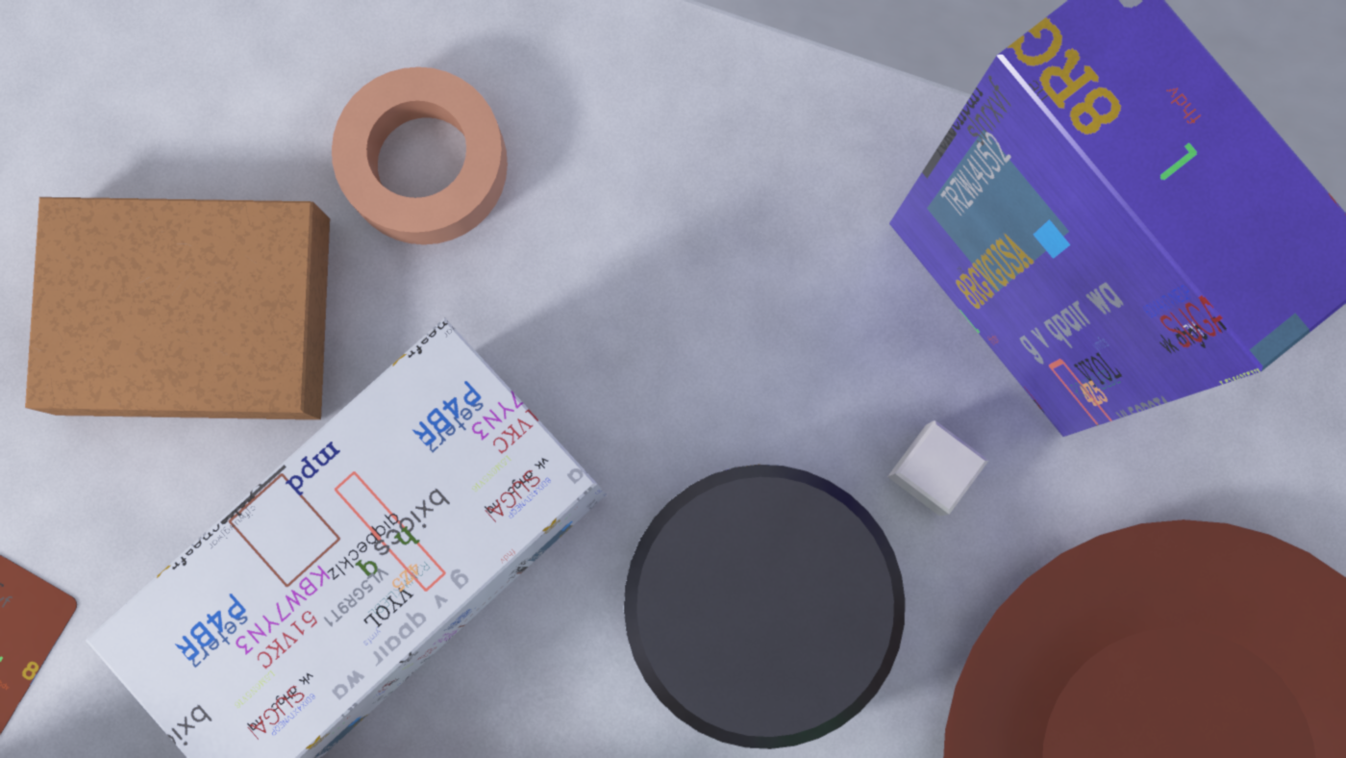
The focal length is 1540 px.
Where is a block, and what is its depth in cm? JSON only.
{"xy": [937, 468], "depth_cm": 48.2}
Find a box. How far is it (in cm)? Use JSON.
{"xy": [179, 308], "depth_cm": 48.1}
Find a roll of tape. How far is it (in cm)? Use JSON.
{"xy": [396, 109], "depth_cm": 49.9}
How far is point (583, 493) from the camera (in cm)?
43.3
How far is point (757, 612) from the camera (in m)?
0.461
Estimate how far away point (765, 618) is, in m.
0.461
